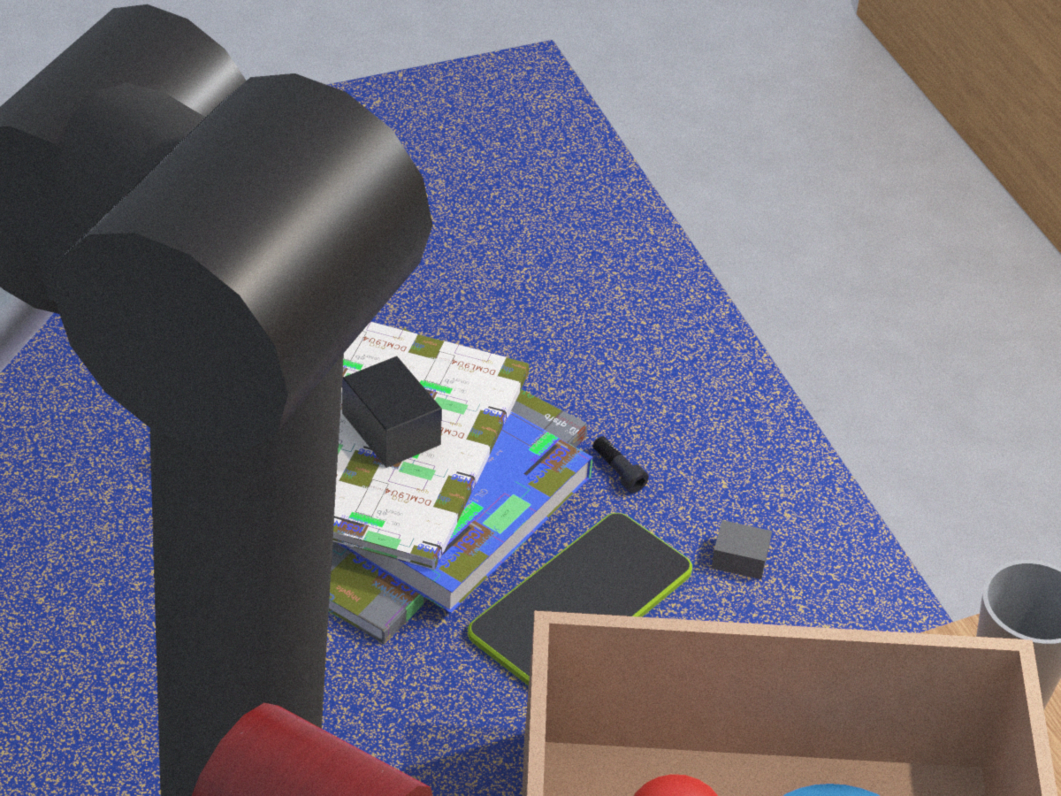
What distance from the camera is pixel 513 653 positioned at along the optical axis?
1468mm

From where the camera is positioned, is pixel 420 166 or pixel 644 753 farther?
pixel 420 166

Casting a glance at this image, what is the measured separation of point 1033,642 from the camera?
1368 millimetres

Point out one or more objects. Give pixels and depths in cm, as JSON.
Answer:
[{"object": "bolt", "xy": [622, 465], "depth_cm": 158.6}, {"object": "phone", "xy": [583, 584], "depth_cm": 151.4}]

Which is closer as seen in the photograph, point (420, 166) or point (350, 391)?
point (350, 391)

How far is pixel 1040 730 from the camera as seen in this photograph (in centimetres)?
130.4

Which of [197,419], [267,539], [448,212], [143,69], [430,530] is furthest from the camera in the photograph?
[448,212]

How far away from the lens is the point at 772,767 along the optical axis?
1.420 meters

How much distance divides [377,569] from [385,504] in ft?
0.143

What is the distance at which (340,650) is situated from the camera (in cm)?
147.3

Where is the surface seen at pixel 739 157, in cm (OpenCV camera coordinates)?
(30.7, -35.3, 330.1)

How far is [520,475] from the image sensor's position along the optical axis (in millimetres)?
1545

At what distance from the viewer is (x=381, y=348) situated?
1.614 m

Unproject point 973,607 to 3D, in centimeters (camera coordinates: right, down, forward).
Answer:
(53.2, 25.1, 270.3)

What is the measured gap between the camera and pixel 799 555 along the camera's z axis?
61.14 inches

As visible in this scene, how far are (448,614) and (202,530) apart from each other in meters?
0.599

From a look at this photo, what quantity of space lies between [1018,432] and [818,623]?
4.863ft

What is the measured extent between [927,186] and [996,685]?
6.527 ft
